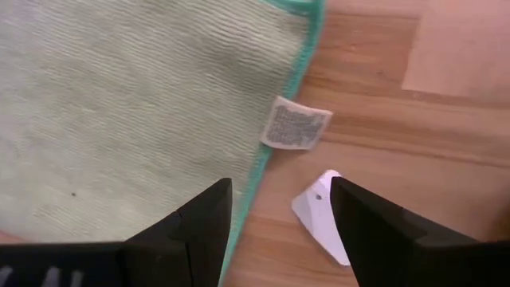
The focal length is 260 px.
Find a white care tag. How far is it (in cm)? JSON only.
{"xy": [298, 122], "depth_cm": 13.7}
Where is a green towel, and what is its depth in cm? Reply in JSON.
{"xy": [144, 80], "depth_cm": 14.5}
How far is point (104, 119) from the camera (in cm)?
15.4
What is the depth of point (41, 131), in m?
0.163
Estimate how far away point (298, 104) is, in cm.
13.5
